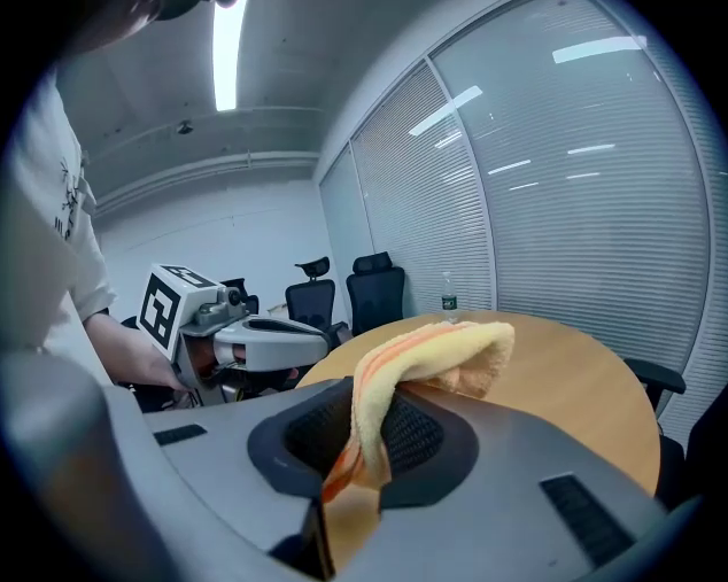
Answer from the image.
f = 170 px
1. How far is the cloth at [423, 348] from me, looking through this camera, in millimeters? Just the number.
86
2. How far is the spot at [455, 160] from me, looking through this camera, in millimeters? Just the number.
798
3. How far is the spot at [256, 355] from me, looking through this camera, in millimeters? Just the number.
114
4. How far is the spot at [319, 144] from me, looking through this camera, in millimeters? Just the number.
2138
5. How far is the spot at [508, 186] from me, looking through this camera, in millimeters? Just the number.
618
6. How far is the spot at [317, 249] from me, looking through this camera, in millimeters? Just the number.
2702
